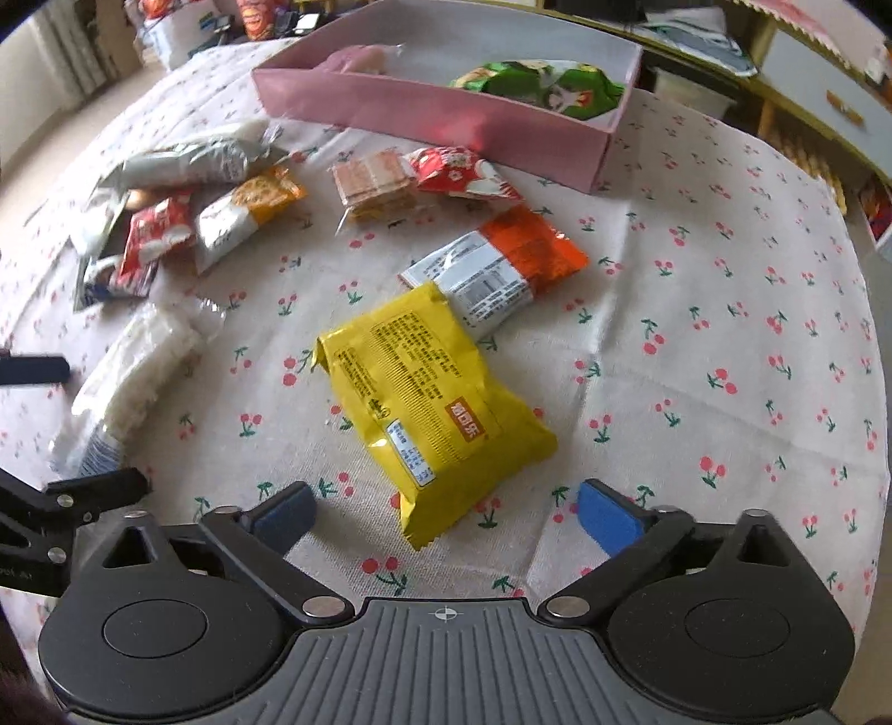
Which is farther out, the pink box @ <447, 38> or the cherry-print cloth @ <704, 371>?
My answer is the pink box.
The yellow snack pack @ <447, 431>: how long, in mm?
Somewhere around 83 millimetres.
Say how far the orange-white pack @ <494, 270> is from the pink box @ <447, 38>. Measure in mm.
Estimated: 315 millimetres.
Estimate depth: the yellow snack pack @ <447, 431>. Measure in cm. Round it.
Looks like 14 centimetres.
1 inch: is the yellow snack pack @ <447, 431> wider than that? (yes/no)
Yes
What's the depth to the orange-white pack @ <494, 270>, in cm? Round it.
Close to 18 centimetres.
